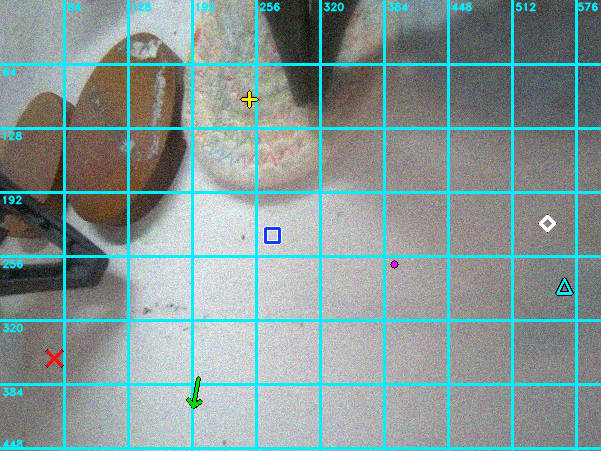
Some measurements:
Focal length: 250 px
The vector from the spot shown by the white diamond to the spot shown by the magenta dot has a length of 41 millimetres.
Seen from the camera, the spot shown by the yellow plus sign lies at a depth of 113 millimetres.
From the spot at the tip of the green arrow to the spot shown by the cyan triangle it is 138 millimetres.
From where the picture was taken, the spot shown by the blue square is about 105 millimetres away.
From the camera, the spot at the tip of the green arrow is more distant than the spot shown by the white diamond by 44 millimetres.
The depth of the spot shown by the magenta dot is 82 millimetres.
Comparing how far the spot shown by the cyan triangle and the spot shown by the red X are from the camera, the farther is the spot shown by the red X.
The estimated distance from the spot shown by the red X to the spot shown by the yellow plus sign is 201 millimetres.
